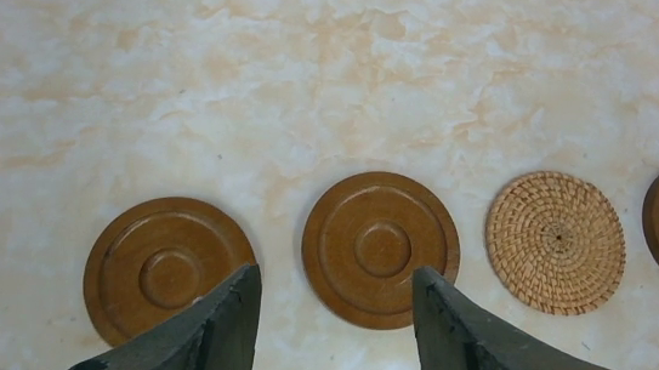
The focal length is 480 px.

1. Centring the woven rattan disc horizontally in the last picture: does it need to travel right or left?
left
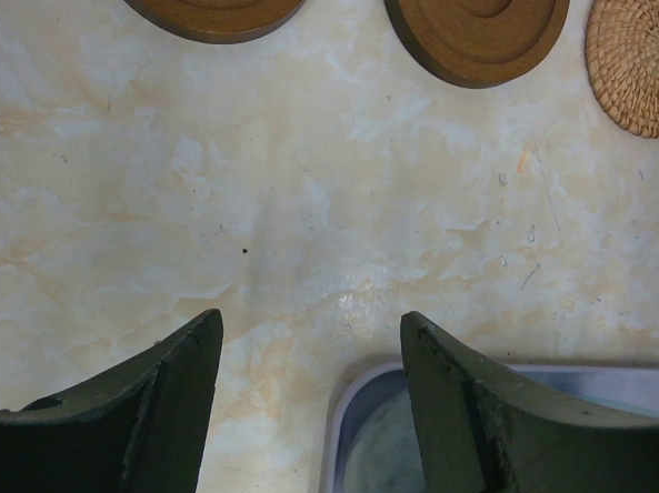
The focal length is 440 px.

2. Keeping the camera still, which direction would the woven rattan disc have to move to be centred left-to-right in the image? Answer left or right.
left
